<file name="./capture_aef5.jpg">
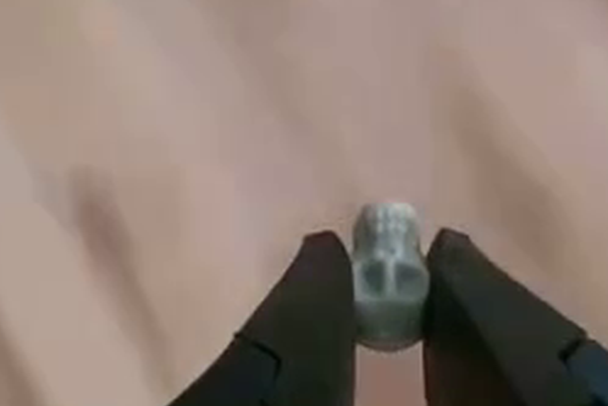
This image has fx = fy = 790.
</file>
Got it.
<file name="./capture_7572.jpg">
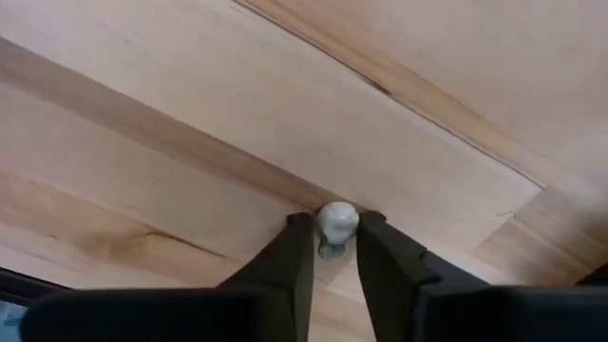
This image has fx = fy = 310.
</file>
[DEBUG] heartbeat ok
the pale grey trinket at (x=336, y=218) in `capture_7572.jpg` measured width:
1.1 centimetres
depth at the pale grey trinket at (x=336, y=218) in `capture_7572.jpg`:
8.5 centimetres
